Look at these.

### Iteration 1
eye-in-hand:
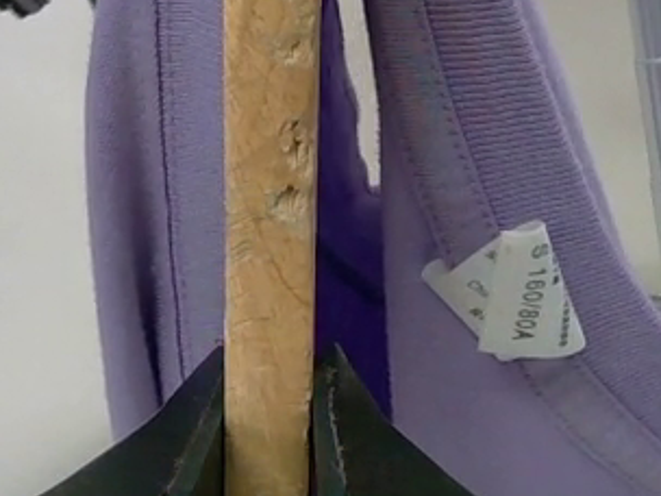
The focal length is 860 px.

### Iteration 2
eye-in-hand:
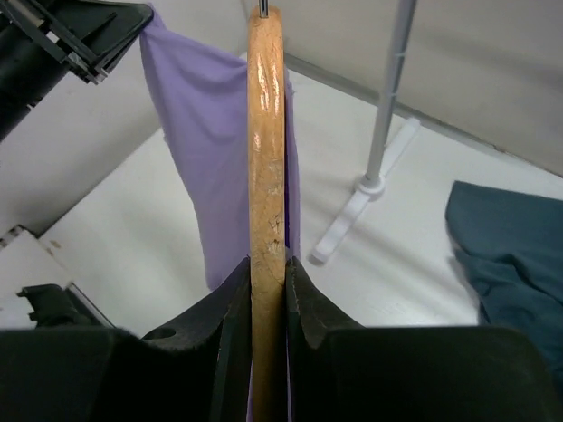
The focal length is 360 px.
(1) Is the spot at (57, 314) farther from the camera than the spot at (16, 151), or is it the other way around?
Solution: spot at (16, 151)
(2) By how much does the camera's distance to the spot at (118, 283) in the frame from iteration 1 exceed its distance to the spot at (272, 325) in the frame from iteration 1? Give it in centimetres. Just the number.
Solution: 4.7
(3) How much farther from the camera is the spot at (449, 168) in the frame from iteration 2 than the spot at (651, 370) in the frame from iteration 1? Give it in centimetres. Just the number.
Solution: 55.9
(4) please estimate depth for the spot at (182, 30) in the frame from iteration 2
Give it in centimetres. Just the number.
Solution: 83.0
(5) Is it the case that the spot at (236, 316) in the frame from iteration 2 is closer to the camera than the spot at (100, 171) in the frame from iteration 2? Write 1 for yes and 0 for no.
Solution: 1
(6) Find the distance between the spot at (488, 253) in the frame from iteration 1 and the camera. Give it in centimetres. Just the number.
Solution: 14.3
